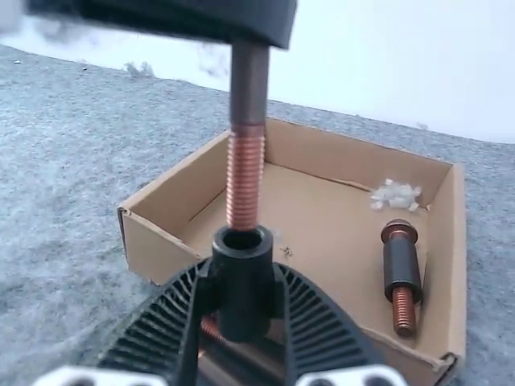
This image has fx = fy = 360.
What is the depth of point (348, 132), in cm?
37.8
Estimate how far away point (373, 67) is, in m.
0.390
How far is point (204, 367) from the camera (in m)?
0.148
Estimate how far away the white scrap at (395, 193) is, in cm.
26.3
